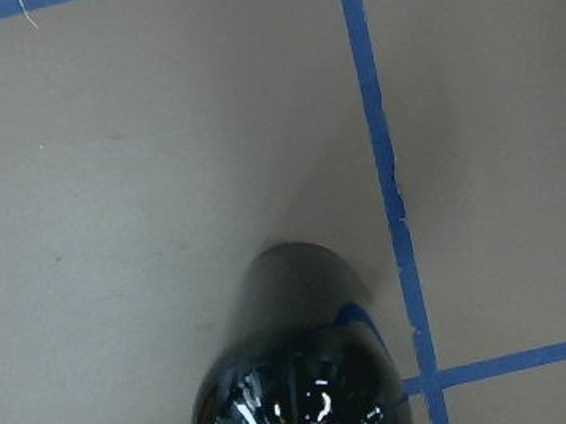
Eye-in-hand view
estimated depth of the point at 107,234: 0.378 m
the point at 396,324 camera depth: 0.384 m
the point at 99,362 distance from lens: 0.389 m
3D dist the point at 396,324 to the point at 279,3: 0.173 m
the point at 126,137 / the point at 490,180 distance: 0.184 m
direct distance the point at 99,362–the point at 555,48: 0.282 m
